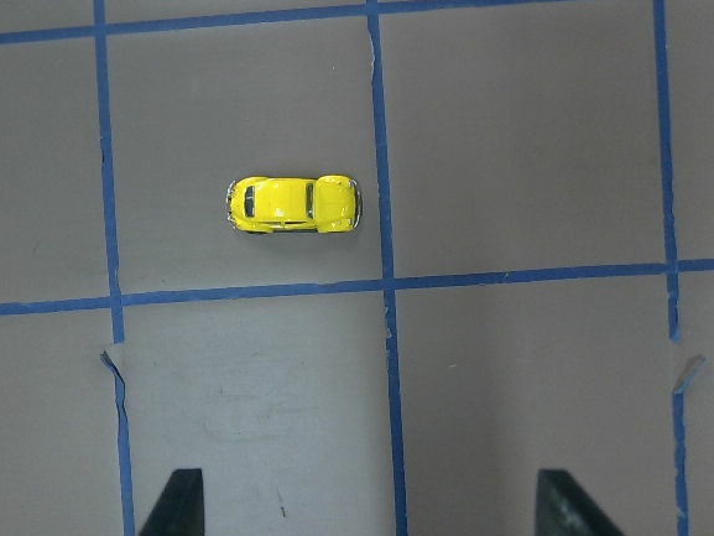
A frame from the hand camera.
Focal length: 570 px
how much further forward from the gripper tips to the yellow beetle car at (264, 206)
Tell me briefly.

Around 31.9 cm forward.

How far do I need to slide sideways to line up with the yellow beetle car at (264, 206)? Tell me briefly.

6.0 cm to the left, approximately.

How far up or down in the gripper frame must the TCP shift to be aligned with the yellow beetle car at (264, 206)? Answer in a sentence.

Shift 8.4 cm up to line up.

